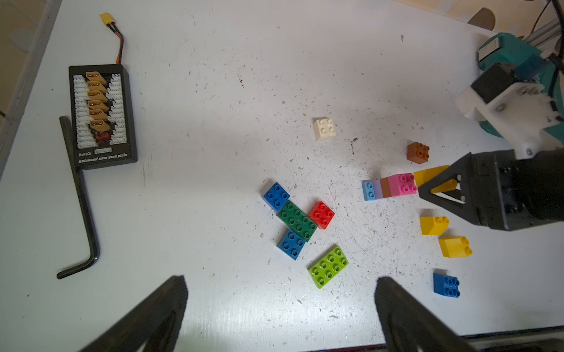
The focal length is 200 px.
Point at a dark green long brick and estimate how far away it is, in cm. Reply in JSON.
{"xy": [294, 218], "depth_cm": 31.4}
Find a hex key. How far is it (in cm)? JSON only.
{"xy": [83, 265], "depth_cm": 24.9}
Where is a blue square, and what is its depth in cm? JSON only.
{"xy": [445, 284], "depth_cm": 34.1}
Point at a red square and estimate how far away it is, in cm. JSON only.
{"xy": [322, 214], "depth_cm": 31.9}
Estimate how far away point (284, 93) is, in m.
0.371
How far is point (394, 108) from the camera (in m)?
0.421
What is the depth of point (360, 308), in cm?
31.8
